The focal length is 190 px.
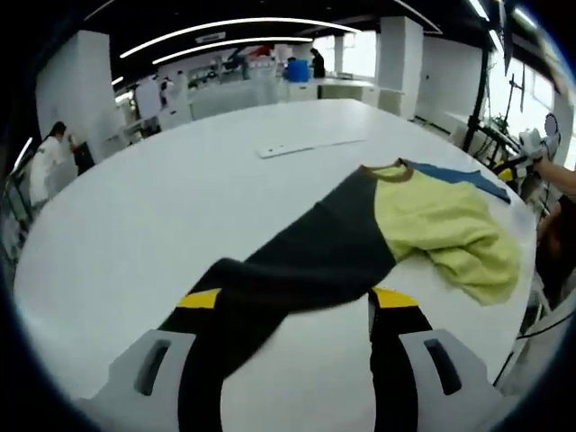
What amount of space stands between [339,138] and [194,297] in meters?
0.505

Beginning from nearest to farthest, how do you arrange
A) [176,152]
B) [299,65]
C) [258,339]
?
[258,339] → [176,152] → [299,65]

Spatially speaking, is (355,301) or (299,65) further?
(299,65)

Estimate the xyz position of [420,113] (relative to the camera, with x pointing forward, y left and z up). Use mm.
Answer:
(3570, -3156, 2481)

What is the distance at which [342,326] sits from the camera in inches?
6.20

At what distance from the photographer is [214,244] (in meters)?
0.233

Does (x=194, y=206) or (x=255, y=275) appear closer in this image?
(x=255, y=275)

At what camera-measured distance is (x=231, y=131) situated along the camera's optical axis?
1.841ft

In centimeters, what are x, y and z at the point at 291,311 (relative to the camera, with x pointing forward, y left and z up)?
(17.1, 0.4, -9.8)

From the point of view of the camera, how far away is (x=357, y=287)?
184 millimetres

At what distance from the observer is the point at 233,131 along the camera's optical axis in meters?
0.555

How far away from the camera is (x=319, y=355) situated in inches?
5.41

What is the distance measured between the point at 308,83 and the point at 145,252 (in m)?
2.662

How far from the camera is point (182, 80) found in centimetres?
389.4

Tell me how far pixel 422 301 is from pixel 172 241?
1.105 ft

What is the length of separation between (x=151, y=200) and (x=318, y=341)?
38.3 centimetres

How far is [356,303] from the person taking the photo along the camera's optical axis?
0.174 metres
